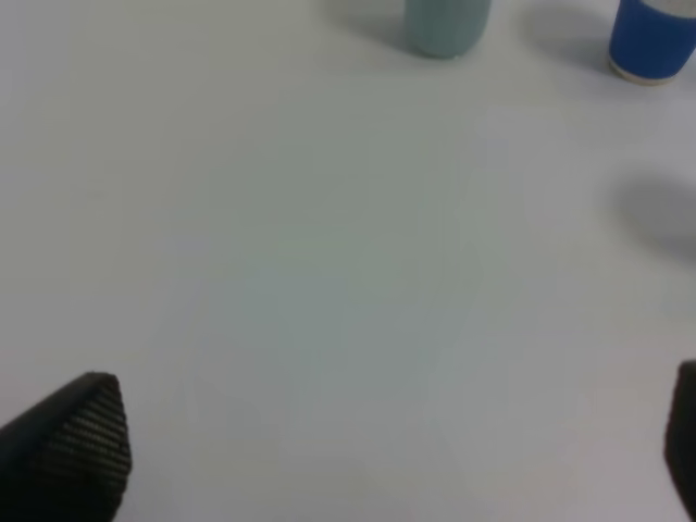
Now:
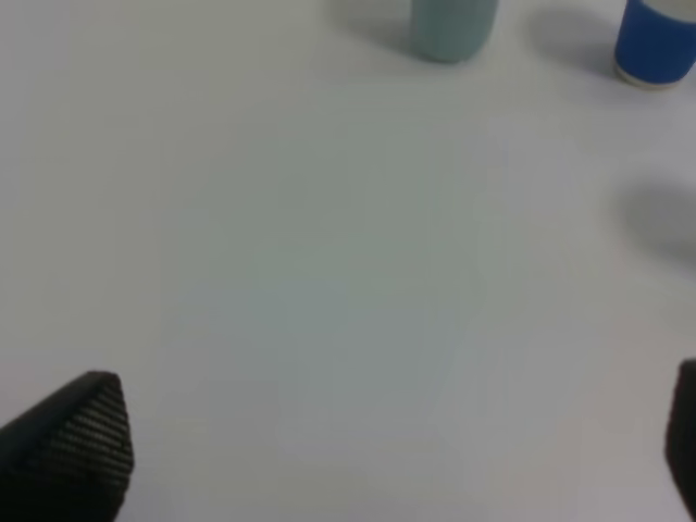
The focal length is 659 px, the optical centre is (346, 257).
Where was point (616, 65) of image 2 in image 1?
[610, 61]
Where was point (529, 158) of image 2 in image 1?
[524, 154]
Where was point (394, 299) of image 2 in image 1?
[390, 296]
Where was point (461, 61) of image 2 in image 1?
[456, 57]
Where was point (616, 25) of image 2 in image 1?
[610, 21]
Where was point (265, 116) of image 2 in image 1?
[259, 113]
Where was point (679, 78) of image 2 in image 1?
[674, 74]
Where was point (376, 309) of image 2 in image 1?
[372, 306]
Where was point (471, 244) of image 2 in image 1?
[467, 240]
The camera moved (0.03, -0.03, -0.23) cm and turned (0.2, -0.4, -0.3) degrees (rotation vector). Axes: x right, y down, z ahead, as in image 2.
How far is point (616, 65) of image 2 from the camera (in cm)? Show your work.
Same point in image 1: (610, 61)
Lens distortion: small
Corrected for the turn = (610, 61) rotated by (-0.2, 0.4, 0.3) degrees = (616, 64)
Shift in y = 64 - 65 = -1 px, too small to triangulate
Depth by eye ≈ 45.9 cm
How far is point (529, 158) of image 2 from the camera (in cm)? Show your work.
Same point in image 1: (524, 154)
Lens distortion: small
Corrected for the turn = (524, 154) rotated by (-0.2, 0.4, 0.3) degrees = (529, 157)
Shift in y = 157 - 158 = -1 px, too small to triangulate
Depth by eye ≈ 41.1 cm
